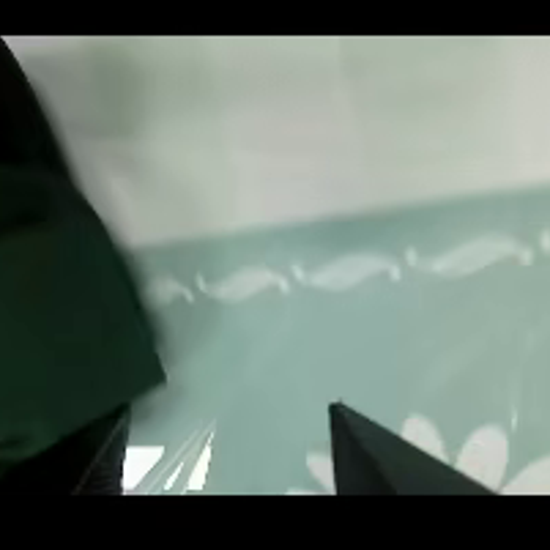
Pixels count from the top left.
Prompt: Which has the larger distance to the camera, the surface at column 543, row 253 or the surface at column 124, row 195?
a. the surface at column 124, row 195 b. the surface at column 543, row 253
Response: a. the surface at column 124, row 195

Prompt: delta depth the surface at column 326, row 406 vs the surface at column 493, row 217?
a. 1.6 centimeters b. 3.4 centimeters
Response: b. 3.4 centimeters

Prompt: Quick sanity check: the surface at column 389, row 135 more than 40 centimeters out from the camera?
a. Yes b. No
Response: b. No

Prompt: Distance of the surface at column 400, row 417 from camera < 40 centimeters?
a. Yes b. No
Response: a. Yes

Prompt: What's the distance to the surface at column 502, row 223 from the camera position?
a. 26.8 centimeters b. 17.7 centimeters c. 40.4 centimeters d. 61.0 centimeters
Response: b. 17.7 centimeters

